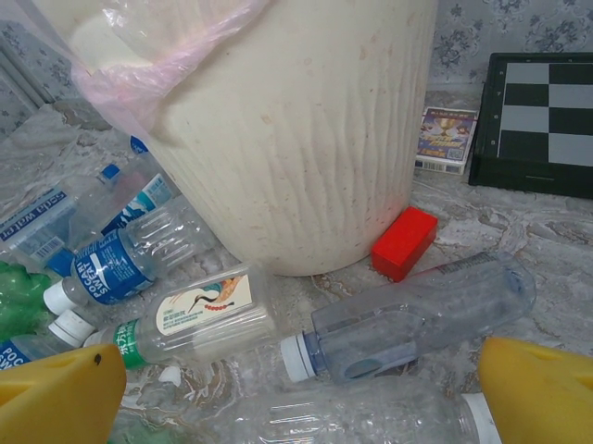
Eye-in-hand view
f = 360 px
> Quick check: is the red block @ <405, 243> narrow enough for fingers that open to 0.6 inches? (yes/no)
no
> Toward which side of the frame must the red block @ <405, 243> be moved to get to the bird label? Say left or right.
left
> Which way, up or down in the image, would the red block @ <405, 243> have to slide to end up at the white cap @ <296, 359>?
down
